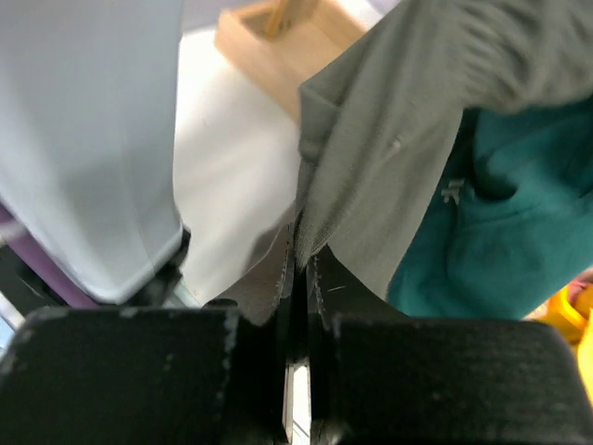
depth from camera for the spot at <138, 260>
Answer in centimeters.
It's roughly 17.5 cm from the lens.
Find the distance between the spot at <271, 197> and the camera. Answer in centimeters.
Roughly 44.0 cm.
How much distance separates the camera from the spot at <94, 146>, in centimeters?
Somewhere near 10.1 cm.
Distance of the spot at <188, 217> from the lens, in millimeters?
It's about 384 mm away.
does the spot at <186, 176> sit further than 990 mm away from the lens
no
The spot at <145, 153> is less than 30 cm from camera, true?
yes
